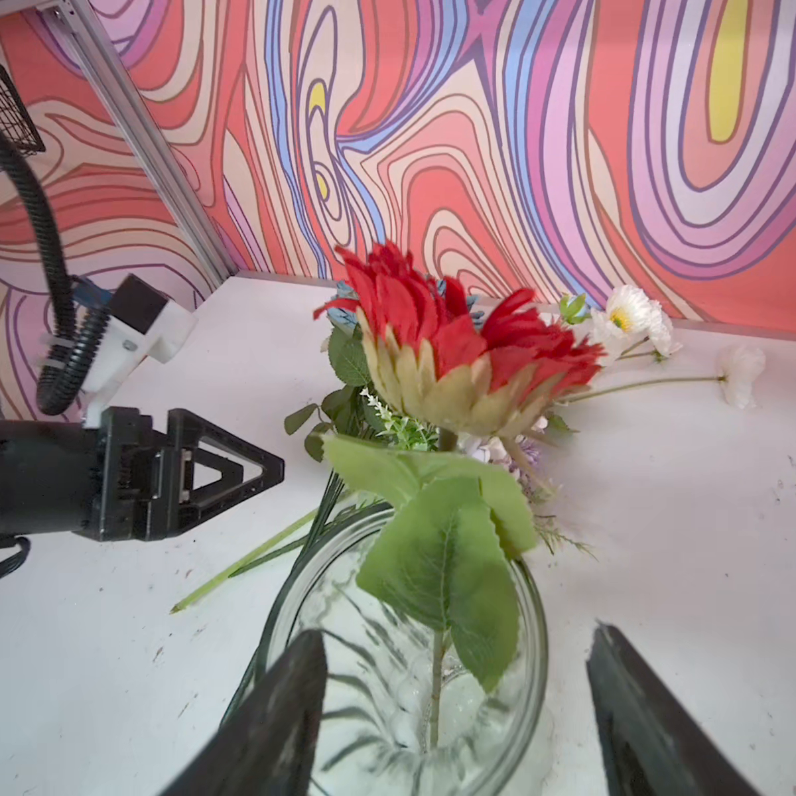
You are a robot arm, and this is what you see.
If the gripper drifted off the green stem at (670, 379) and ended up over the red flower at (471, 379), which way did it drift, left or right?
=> left
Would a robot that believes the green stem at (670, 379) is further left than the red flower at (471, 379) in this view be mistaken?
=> yes
